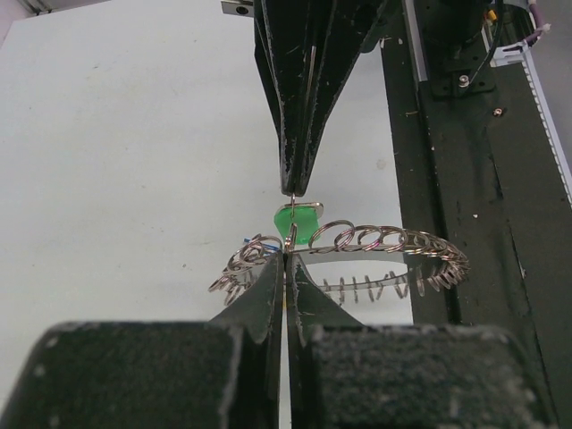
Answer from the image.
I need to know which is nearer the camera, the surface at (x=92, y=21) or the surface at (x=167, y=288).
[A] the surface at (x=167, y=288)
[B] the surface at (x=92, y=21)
A
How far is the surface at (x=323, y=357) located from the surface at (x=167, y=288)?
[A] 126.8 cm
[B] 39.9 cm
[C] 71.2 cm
B
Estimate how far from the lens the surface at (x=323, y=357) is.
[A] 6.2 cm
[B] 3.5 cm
B
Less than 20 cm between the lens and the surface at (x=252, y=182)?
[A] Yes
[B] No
B
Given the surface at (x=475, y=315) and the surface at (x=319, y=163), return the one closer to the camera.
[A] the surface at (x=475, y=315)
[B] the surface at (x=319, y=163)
A
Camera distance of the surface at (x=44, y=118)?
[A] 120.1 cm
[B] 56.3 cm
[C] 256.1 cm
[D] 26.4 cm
B
